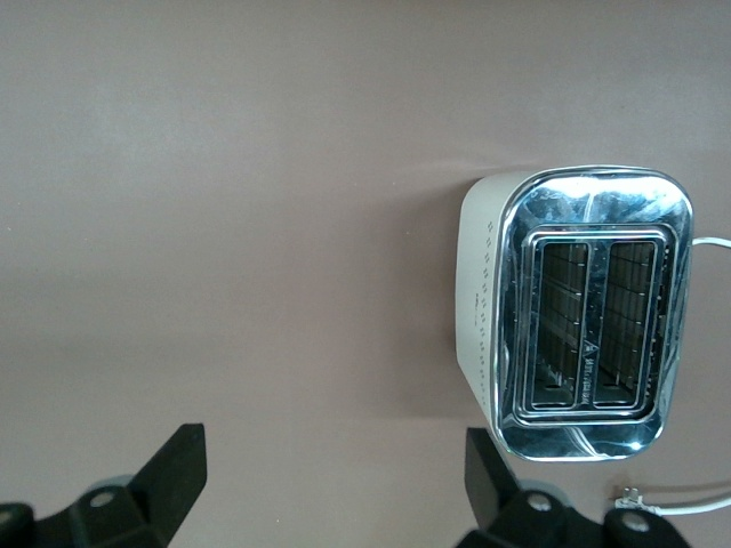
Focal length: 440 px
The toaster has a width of 0.20 m.
